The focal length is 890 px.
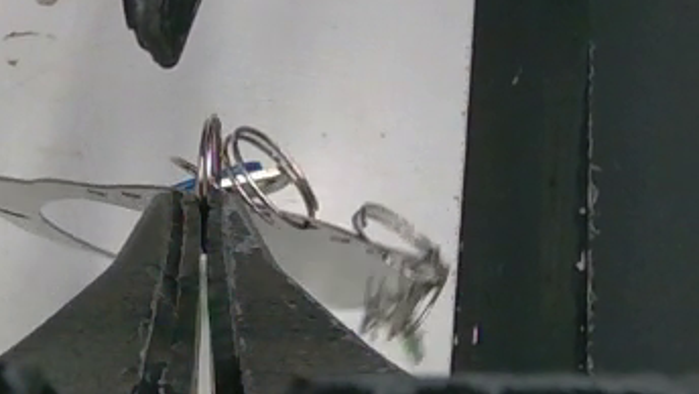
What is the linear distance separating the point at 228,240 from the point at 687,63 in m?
0.408

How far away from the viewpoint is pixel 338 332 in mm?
91

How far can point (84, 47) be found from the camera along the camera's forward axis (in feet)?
1.323

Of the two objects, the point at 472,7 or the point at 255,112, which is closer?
the point at 255,112

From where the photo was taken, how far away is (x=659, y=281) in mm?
434

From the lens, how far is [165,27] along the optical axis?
12.2 centimetres

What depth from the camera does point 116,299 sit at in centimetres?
9.6

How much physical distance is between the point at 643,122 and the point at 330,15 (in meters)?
0.162

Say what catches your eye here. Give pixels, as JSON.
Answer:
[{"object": "keyring", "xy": [41, 204]}]

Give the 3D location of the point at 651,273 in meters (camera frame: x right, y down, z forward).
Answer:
(0.136, 0.033, 0.435)

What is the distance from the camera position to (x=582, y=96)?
1.495ft

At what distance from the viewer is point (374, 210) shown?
41.4 cm

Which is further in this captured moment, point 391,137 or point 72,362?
point 391,137

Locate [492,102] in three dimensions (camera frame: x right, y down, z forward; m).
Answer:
(0.068, -0.047, 0.443)

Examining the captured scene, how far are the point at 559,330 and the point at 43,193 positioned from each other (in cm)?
23.8

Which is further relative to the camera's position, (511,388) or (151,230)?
(151,230)

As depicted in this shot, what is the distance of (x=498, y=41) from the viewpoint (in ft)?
1.489

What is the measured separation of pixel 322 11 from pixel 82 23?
0.118m
